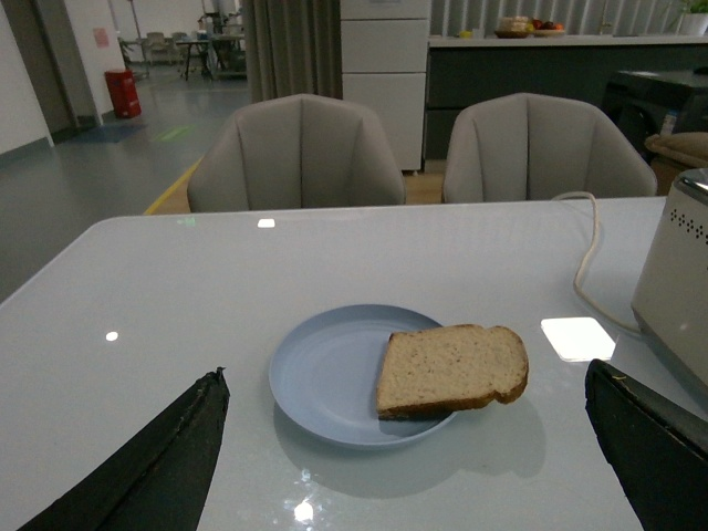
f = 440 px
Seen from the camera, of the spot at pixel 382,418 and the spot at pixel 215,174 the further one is the spot at pixel 215,174.
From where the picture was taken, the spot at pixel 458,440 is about 0.38 meters away.
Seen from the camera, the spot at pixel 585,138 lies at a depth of 0.99 meters.
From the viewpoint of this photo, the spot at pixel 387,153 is 0.96 meters away.
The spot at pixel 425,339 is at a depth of 0.45 meters.
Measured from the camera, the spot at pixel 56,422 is 0.42 meters away.
